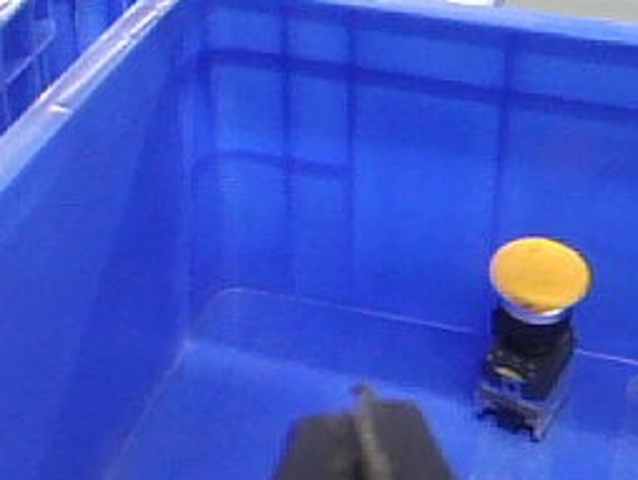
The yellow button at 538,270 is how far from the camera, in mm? Its depth is about 485 millimetres.
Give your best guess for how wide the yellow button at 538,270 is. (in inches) Approximately 1.5 inches.
